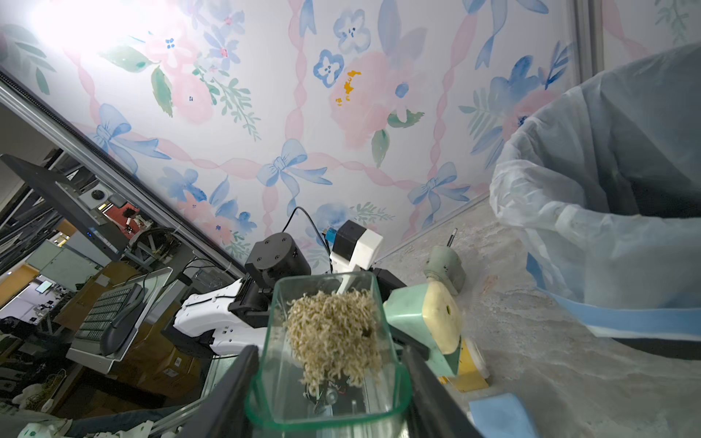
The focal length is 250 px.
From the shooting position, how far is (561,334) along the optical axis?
0.381 m

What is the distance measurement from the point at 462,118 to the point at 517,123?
0.488 feet

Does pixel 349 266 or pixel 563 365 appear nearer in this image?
pixel 349 266

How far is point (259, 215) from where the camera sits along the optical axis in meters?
0.685

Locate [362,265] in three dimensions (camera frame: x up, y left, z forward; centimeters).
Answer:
(-4.6, -2.9, 26.2)

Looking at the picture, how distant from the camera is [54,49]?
46.1 cm

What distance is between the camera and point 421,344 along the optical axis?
0.246 meters

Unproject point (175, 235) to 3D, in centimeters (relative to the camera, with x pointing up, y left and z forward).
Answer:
(-4.2, 43.8, 67.4)

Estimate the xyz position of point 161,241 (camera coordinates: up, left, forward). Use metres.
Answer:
(-0.059, 0.489, 0.694)

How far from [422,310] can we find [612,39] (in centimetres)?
65.9

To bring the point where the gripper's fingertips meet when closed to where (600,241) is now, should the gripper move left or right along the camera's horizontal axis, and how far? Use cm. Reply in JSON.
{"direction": "right", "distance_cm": 22.0}

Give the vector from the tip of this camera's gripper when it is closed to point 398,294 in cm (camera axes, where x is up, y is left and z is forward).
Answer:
(-3.1, -7.2, 18.8)

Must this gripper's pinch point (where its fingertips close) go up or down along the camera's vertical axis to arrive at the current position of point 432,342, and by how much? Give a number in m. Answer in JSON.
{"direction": "down", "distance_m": 0.061}

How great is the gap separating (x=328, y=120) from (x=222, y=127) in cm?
23.8

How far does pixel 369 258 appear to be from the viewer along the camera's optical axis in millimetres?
257

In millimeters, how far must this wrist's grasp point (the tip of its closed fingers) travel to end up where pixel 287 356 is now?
19

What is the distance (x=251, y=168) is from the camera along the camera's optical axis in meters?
0.607

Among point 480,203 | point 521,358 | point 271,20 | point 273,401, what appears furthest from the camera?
point 480,203

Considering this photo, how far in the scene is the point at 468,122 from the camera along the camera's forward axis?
597mm

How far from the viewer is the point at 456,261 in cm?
49.6

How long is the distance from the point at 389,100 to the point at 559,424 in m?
0.580

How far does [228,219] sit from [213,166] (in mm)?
149

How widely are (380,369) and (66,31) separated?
2.368 feet

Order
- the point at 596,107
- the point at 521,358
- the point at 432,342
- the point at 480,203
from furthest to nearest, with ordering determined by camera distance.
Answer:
the point at 480,203 > the point at 521,358 > the point at 596,107 > the point at 432,342

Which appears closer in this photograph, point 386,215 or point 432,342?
point 432,342

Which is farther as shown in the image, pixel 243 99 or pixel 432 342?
pixel 243 99

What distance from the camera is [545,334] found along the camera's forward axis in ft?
1.288
